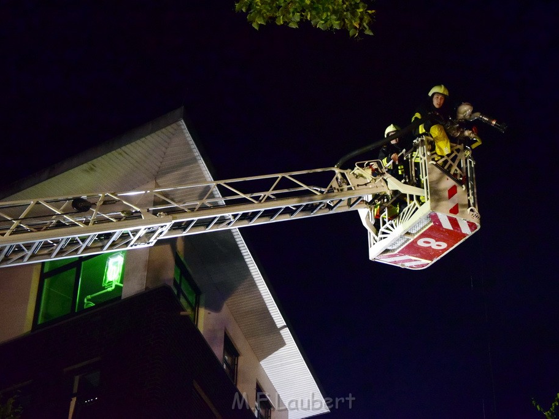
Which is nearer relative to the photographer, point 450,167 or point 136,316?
point 450,167

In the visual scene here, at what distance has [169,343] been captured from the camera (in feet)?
43.5

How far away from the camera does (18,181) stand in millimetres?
13504

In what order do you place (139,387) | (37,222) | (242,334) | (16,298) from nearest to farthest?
(37,222)
(139,387)
(16,298)
(242,334)

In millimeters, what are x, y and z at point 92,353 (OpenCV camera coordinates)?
(-3608, 2770, 13349)

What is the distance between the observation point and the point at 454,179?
1042 cm

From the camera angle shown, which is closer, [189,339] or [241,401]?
[189,339]

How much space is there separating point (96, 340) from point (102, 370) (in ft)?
1.98

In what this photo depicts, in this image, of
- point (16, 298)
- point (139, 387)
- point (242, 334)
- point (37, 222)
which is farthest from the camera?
point (242, 334)

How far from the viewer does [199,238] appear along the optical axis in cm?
1592

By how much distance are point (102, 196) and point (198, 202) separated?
1432 mm

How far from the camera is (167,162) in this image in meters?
14.2

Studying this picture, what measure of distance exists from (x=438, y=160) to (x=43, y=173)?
7523mm

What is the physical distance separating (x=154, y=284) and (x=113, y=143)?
292cm

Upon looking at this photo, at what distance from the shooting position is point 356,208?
11.6m

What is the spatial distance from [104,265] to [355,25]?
9221 millimetres

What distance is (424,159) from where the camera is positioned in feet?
34.6

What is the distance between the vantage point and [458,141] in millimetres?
10929

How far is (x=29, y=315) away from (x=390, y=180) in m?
8.51

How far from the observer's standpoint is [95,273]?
47.4 ft

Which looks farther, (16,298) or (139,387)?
(16,298)

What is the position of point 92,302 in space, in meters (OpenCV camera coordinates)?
(-3.84, 1.90, 14.22)

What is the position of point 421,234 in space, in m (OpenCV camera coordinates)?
(2.14, 0.37, 10.30)
